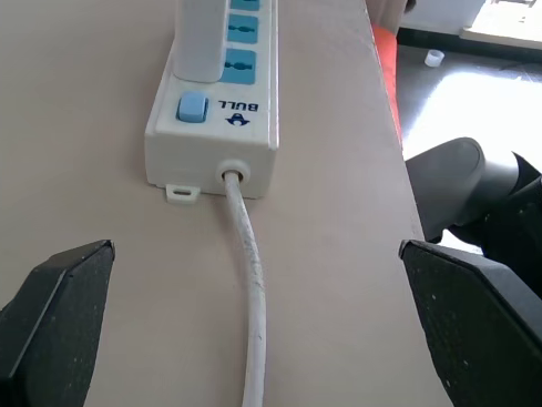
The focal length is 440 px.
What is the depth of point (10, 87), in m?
0.241
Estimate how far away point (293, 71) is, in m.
0.272
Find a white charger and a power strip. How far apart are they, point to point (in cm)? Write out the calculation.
White charger: at (202, 18), depth ≈ 18.3 cm
Power strip: at (216, 101), depth ≈ 19.4 cm
Gap in the image plane ≈ 3.3 cm
Depth gap = 19.4 − 18.3 = 1.1 cm
Straight-line distance = √(gap in the image plane² + depth gap²) = √(3.3² + 1.1²) = 3.5 cm
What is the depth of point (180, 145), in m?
0.184
